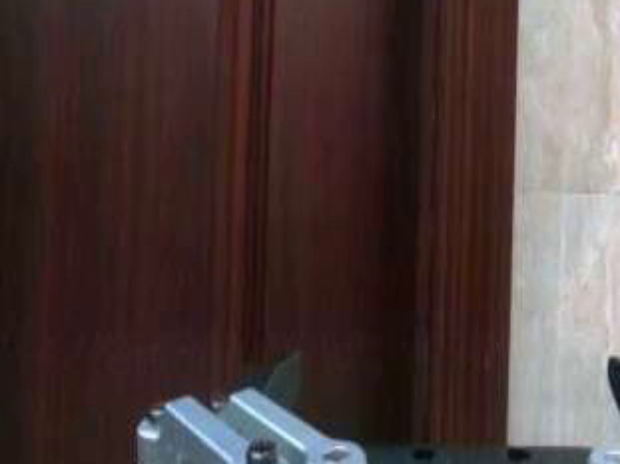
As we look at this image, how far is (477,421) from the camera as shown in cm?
51.1

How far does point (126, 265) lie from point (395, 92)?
264 millimetres

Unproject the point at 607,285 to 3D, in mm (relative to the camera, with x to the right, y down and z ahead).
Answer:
(260, 36, 538)

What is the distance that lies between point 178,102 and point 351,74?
156mm

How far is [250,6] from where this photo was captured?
1.967 feet

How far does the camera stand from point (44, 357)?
0.608m

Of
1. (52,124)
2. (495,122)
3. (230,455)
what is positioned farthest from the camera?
(52,124)

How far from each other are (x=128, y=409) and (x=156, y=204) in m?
0.137

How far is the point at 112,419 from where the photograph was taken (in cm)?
61.7

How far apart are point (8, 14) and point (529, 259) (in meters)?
0.463

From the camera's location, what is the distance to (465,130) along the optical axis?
504 mm

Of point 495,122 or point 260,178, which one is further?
point 260,178

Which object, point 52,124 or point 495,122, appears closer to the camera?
point 495,122

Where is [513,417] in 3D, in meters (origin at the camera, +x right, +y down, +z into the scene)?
(0.172, 0.117, 0.537)

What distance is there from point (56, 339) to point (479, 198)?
37.2cm

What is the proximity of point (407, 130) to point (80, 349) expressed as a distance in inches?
12.45

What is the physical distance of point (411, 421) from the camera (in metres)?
0.541

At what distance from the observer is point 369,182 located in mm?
616

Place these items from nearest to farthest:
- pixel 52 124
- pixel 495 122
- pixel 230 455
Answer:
1. pixel 230 455
2. pixel 495 122
3. pixel 52 124

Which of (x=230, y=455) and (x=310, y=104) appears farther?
(x=310, y=104)

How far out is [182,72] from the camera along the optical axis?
0.599 metres

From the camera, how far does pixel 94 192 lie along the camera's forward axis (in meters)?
0.601

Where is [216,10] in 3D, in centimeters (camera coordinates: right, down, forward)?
(-8.1, -15.0, 59.7)
